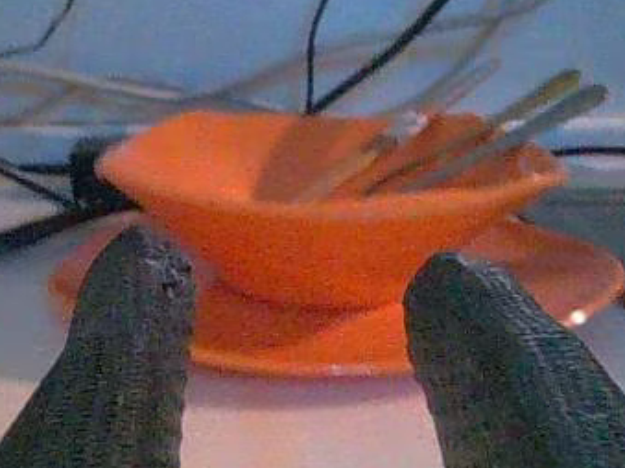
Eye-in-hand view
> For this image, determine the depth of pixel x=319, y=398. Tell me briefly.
The camera's distance to pixel x=319, y=398 comes out to 25 cm.
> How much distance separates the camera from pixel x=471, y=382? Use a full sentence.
From the look of it, pixel x=471, y=382 is 8 cm from the camera.
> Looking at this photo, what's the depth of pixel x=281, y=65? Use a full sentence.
The estimated depth of pixel x=281, y=65 from the camera is 51 cm.
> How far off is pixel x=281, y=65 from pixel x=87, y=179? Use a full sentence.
The real-world distance between pixel x=87, y=179 and pixel x=281, y=65 is approximately 15 cm.
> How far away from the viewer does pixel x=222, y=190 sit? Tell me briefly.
The distance between the lens and pixel x=222, y=190 is 37 cm.
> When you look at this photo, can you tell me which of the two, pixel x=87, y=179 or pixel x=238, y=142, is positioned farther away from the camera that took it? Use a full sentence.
Of pixel x=87, y=179 and pixel x=238, y=142, the more remote from the camera is pixel x=87, y=179.
